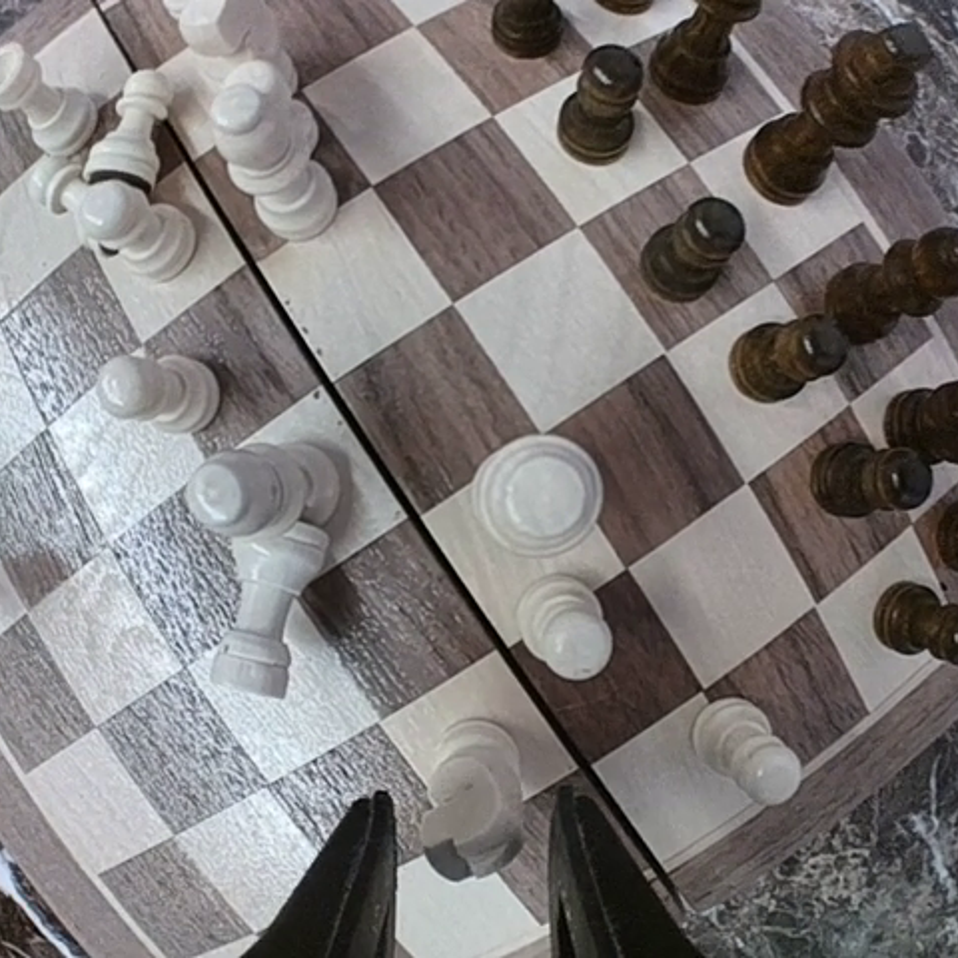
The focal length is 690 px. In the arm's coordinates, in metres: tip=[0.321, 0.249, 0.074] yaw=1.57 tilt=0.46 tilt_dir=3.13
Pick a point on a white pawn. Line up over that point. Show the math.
White pawn: at (735, 739)
Going straight down, the gripper lands at: (472, 827)
Gap right in the image ≈ 0.050 m
Gap up in the image ≈ 0.003 m
Image right, in the arm's axes = (cos(yaw), sin(yaw)) = (cos(1.57), sin(1.57)) = (0.001, 1.000)
Image up, in the arm's axes = (-sin(yaw), cos(yaw)) = (-1.000, 0.001)
Move = gap right * image right + gap up * image up = 0.050 * (0.001, 1.000) + 0.003 * (-1.000, 0.001) = (-0.003, 0.050) m
New position = tip + move = (0.321, 0.249) + (-0.003, 0.050) = (0.318, 0.299) m
Distance to move = sqrt((-0.003)^2 + 0.050^2) = 0.050 m
Already lined up (within 0.02 m)? 0.050 >= 0.02, so no
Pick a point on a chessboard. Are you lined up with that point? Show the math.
Chessboard: at (474, 310)
Going straight down, the gripper lands at: (472, 827)
Gap right in the image ≈ 0.001 m
Gap up in the image ≈ 0.085 m
Image right, in the arm's axes = (cos(yaw), sin(yaw)) = (cos(1.57), sin(1.57)) = (0.001, 1.000)
Image up, in the arm's axes = (-sin(yaw), cos(yaw)) = (-1.000, 0.001)
Move = gap right * image right + gap up * image up = 0.001 * (0.001, 1.000) + 0.085 * (-1.000, 0.001) = (-0.085, 0.001) m
New position = tip + move = (0.321, 0.249) + (-0.085, 0.001) = (0.236, 0.250) m
Distance to move = sqrt((-0.085)^2 + 0.001^2) = 0.085 m
Lined up (within 0.02 m)? 0.085 >= 0.02, so no
